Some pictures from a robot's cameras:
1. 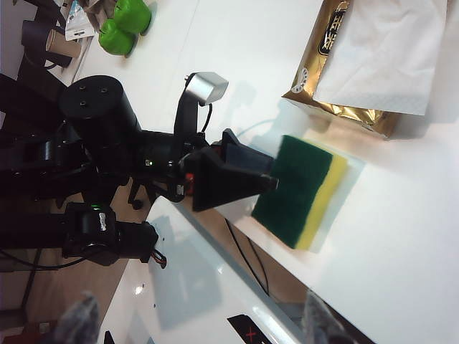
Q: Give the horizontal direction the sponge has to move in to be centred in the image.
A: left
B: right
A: A
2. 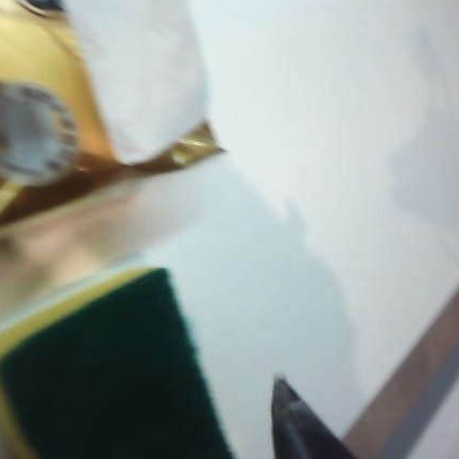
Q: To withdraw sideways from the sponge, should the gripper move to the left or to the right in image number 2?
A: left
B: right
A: B
